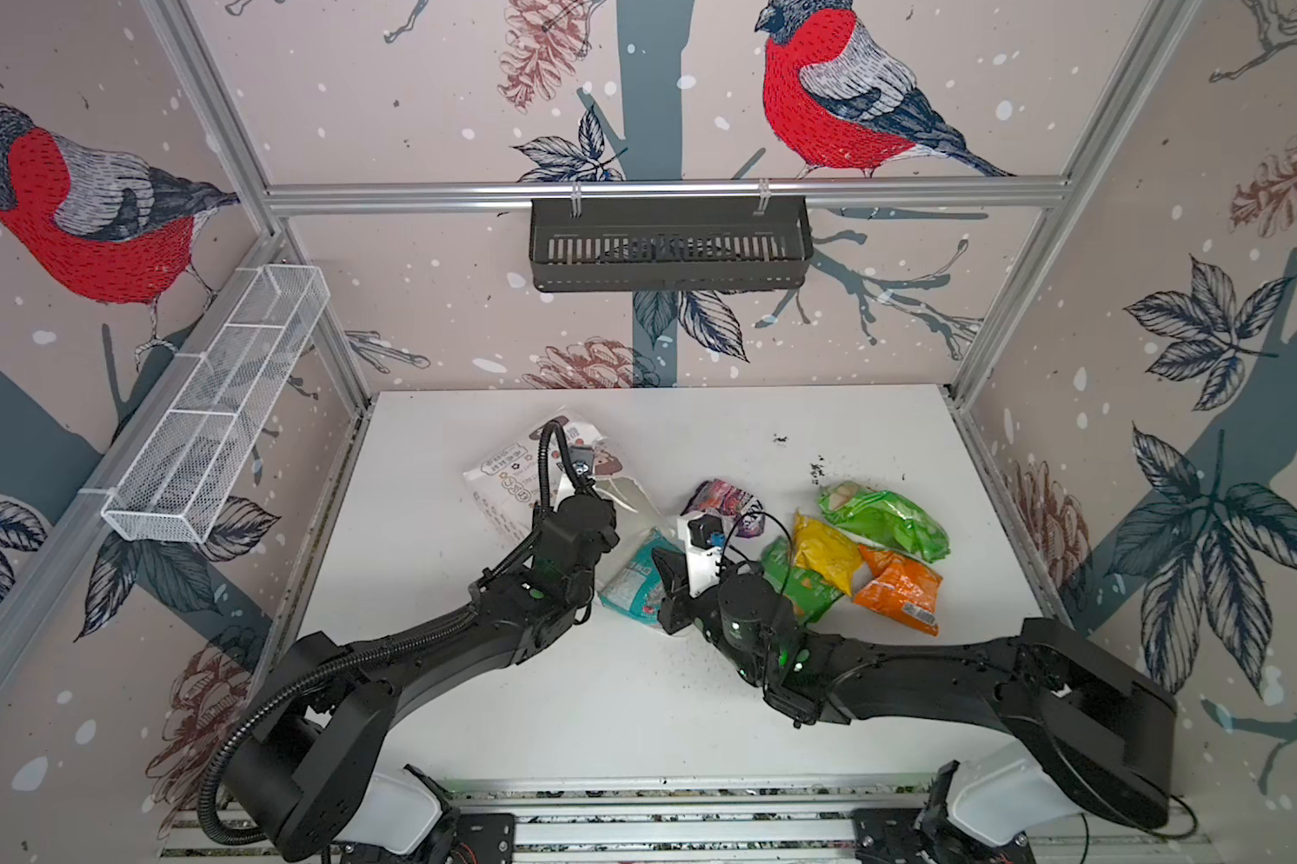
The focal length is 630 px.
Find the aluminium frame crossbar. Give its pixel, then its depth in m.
(277, 191), 0.937 m
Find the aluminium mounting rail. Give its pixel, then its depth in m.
(635, 826), 0.774 m
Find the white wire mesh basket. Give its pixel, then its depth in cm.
(223, 389), 81.1 cm
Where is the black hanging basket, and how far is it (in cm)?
(610, 250), 107.0 cm
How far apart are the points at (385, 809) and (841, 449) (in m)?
0.904
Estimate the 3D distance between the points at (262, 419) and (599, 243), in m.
0.520
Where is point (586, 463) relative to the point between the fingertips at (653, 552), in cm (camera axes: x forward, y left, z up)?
-8.1, 8.1, 11.6
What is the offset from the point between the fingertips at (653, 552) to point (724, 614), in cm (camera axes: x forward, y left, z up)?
-19.1, -6.3, -3.0
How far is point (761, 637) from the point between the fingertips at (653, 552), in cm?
22.0
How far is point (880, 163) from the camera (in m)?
0.937
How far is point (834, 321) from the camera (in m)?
1.153
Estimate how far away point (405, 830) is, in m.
0.605
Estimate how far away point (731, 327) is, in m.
1.177
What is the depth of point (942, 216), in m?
0.993
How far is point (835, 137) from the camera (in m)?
0.910
